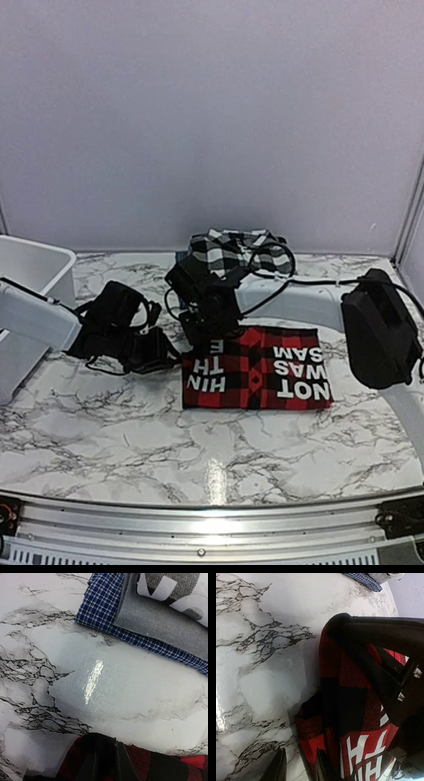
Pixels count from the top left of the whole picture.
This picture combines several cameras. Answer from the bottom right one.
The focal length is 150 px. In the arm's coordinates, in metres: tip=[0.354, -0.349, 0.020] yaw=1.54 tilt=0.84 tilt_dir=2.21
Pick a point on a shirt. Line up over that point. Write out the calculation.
Shirt: at (349, 703)
Going straight down, the gripper lands at: (291, 751)
Error right in the image ≈ 0.030 m
Error up in the image ≈ 0.036 m
Image right, in the arm's axes = (cos(yaw), sin(yaw)) = (cos(1.54), sin(1.54)) = (0.031, 1.000)
Image up, in the arm's axes = (-sin(yaw), cos(yaw)) = (-1.000, 0.031)
Move = error right * image right + error up * image up = 0.030 * (0.031, 1.000) + 0.036 * (-1.000, 0.031) = (-0.035, 0.031) m
Target = tip + move = (0.354, -0.349) + (-0.035, 0.031) = (0.319, -0.318) m
Distance to move = sqrt((-0.035)^2 + 0.031^2) = 0.047 m
Lined up before the move (within 0.02 m)? 0.047 >= 0.02, so no
